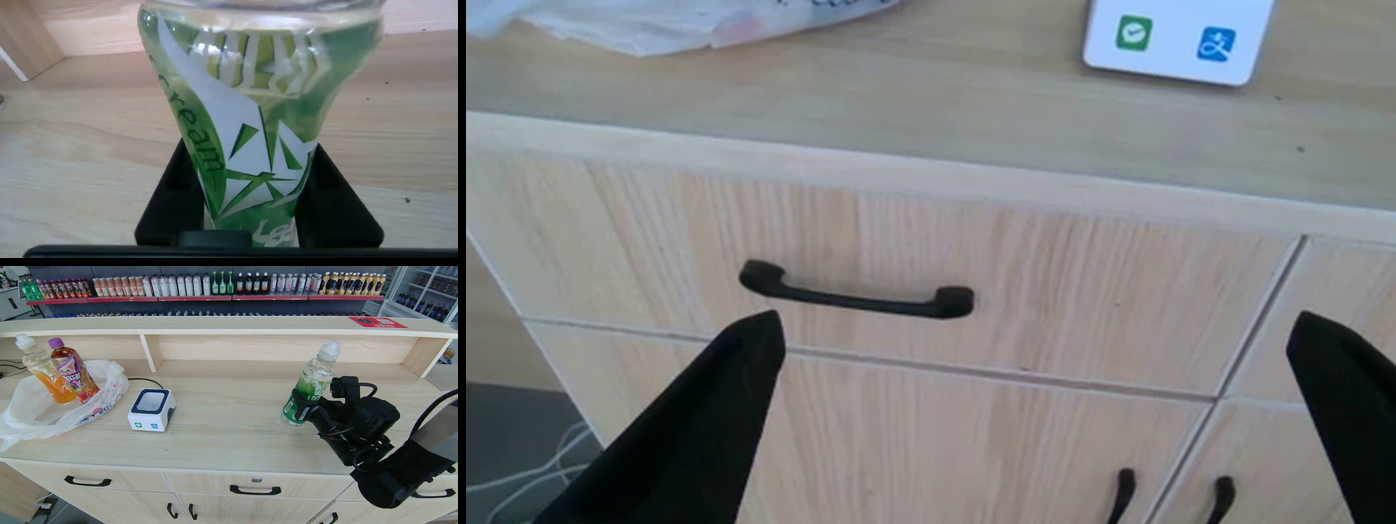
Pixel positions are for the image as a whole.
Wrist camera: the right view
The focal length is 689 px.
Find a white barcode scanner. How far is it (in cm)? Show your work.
Pixel: (1181, 27)
Edges: (1085, 33), (1264, 33)
Size in the image = 1264 - 1085 = 179 px
Physical size ≈ 9.4 cm
Depth = focal length · physical size / size in the image = 689 · 9.4 / 179 = 36.2 cm
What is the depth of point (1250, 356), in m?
0.391
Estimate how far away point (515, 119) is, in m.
0.318
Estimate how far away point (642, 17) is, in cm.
33.3
